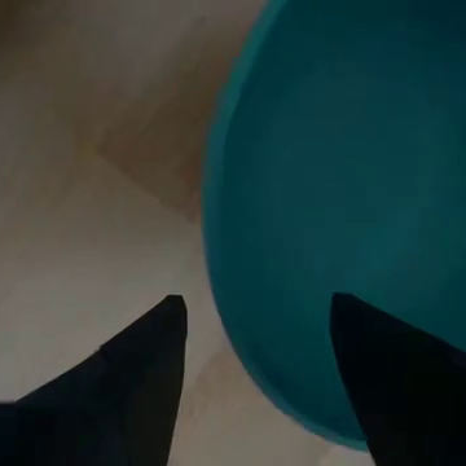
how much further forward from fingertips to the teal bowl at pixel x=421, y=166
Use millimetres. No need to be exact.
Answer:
56
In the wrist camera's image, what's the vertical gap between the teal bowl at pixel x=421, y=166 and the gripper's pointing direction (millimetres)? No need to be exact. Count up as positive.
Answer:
28
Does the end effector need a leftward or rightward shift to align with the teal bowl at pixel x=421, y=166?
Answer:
right
